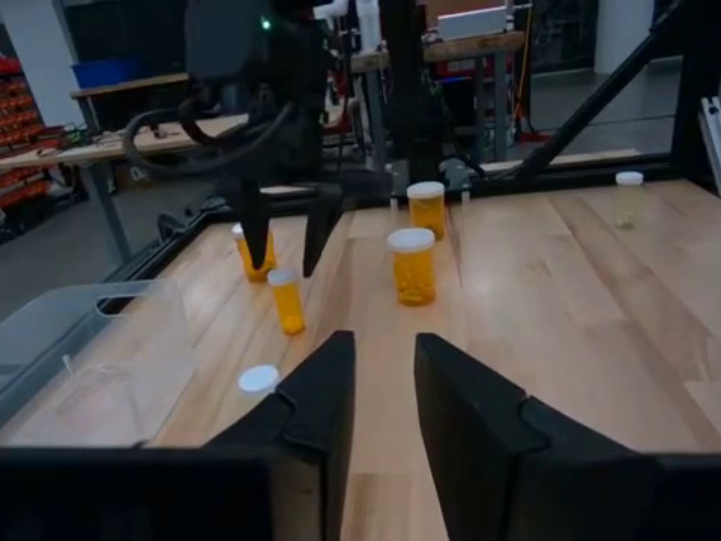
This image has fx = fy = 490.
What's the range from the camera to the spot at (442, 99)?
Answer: Somewhere near 27 inches.
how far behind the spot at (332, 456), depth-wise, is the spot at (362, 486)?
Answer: by 9 inches
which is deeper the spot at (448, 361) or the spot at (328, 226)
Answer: The farther one is the spot at (328, 226).
